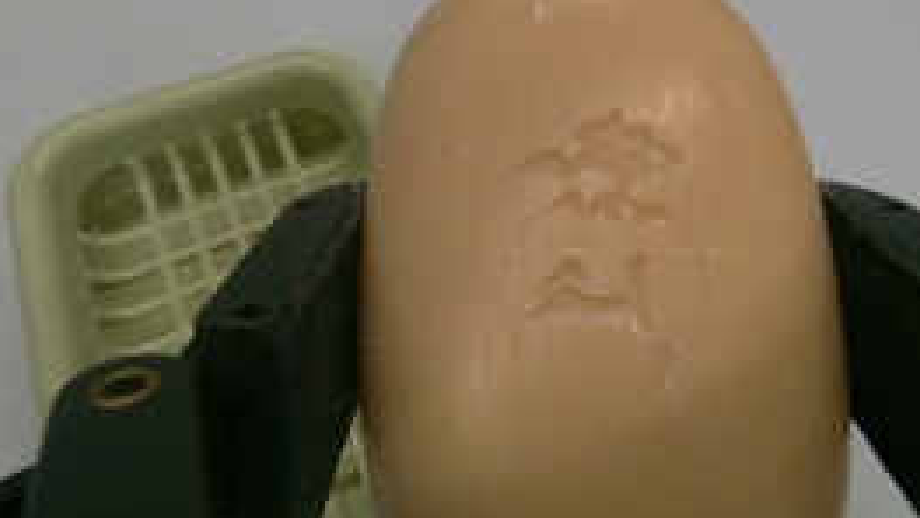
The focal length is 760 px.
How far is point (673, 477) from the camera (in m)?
0.071
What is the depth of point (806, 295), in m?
0.081
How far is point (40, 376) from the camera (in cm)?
14.5
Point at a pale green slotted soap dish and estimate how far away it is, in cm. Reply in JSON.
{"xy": [152, 183], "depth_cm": 18.5}
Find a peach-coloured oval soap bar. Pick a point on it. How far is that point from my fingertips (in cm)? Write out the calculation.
Where the fingertips would meet: at (575, 243), depth ≈ 11.4 cm
Peach-coloured oval soap bar: at (606, 358), depth ≈ 7.3 cm
Forward = object depth - fingertip depth = 7.3 - 11.4 = -4.1 cm
Right of the fingertips ≈ 0.0 cm
Down from the fingertips ≈ 0.9 cm
Straight-line distance = √(forward² + right² + down²) = √((-4.1)² + 0.0² + 0.9²) = 4.2 cm
